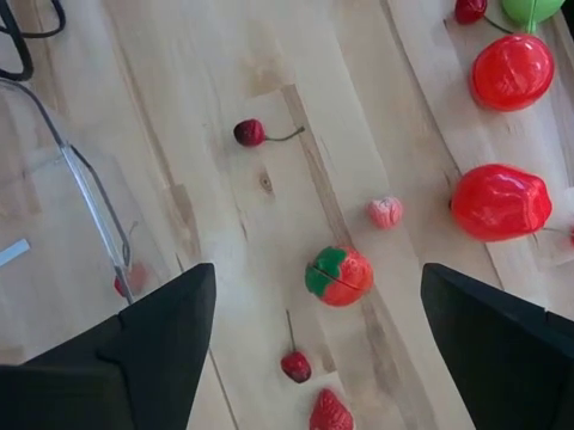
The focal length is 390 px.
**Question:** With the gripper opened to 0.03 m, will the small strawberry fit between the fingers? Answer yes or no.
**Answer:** No

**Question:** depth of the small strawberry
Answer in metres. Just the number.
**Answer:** 0.262

